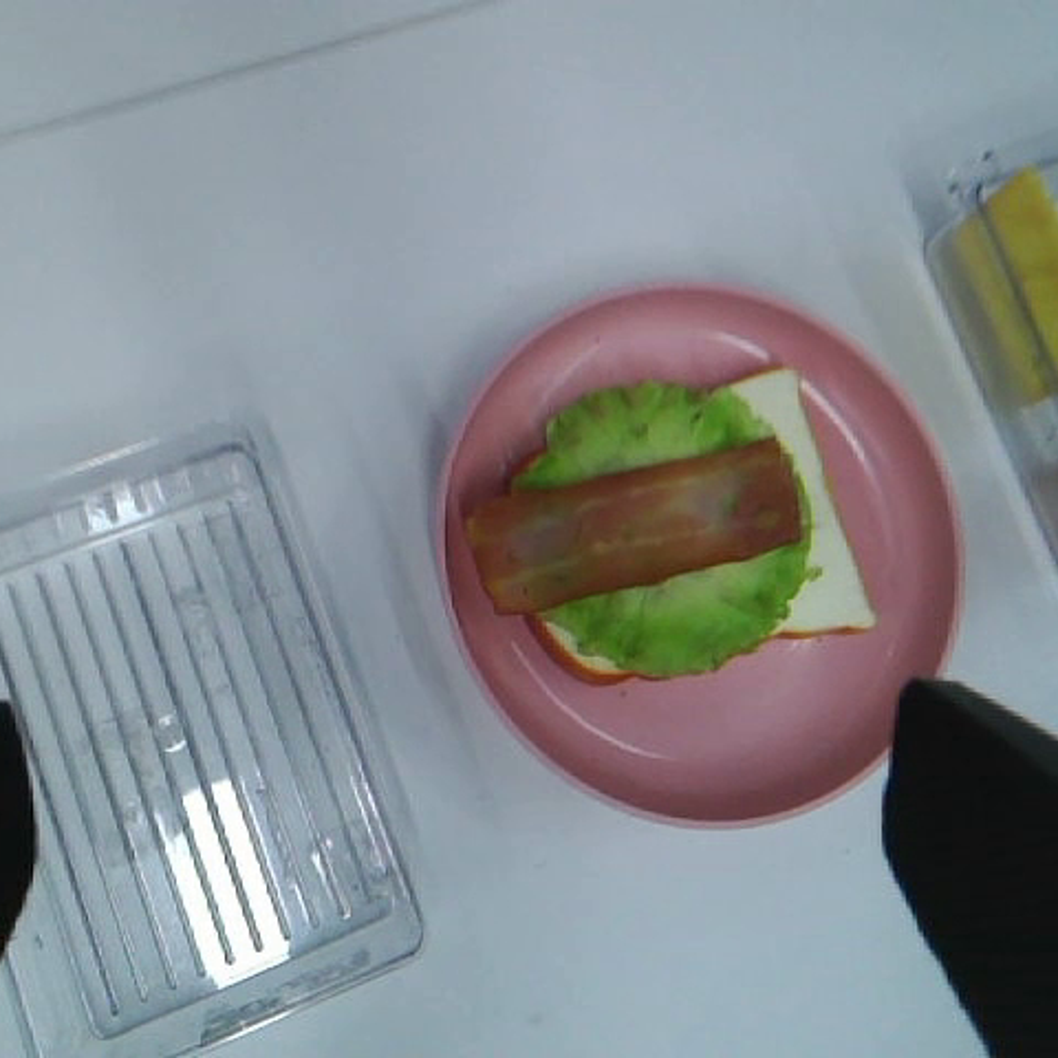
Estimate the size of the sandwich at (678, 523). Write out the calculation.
True size ~ 14.3 cm
Edge pixels: (482, 577), (824, 484)
Size in the image = sqrt((824 - 482)**2 + (577 - 484)**2) = 354 px
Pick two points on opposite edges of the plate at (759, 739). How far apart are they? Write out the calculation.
True size ~ 20.4 cm
Edge pixels: (559, 767), (835, 331)
Size in the image = sqrt((835 - 559)**2 + (767 - 331)**2) = 516 px
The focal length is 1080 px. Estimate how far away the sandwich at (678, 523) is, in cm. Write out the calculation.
Distance from the camera = focal length * true size / size in the image = 1080 * 14.3 / 354 = 43.6 cm
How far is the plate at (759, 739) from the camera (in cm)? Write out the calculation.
Distance from the camera = focal length * true size / size in the image = 1080 * 20.4 / 516 = 42.7 cm
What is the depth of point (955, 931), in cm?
10.9
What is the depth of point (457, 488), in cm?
42.6
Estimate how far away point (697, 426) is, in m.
0.427
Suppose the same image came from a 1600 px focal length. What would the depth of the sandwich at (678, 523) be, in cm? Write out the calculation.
Distance from the camera = focal length * true size / size in the image = 1600 * 14.3 / 354 = 64.6 cm
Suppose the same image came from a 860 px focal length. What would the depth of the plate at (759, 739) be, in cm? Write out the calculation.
Distance from the camera = focal length * true size / size in the image = 860 * 20.4 / 516 = 34.0 cm
